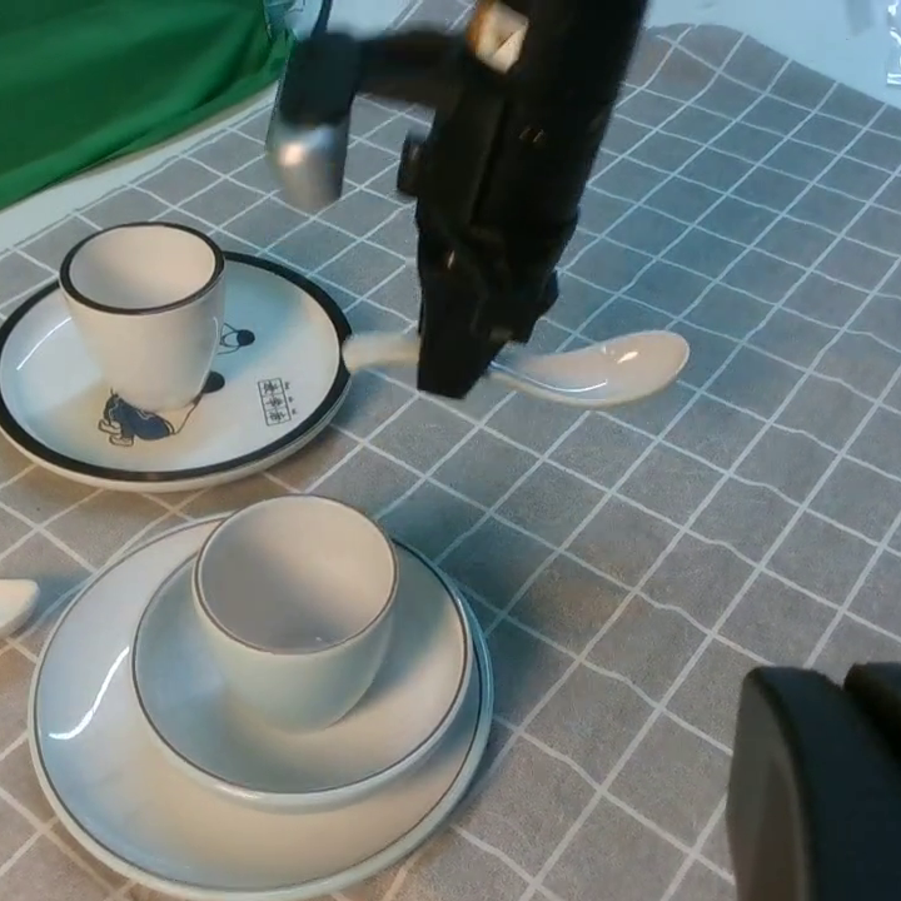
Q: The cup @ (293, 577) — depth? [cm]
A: About 42.4 centimetres from the camera.
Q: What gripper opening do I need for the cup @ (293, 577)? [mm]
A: I'd estimate 66 millimetres.
